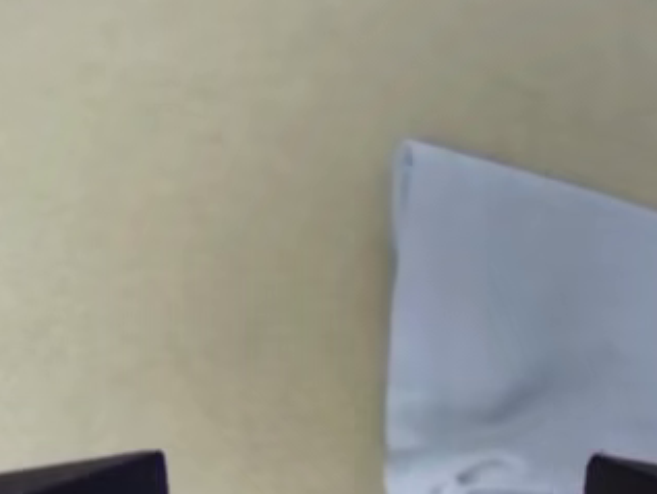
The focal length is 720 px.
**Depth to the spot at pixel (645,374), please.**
Around 26.7 cm.

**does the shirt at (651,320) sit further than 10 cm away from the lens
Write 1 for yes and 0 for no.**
1

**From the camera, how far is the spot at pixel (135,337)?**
Around 22.8 cm.

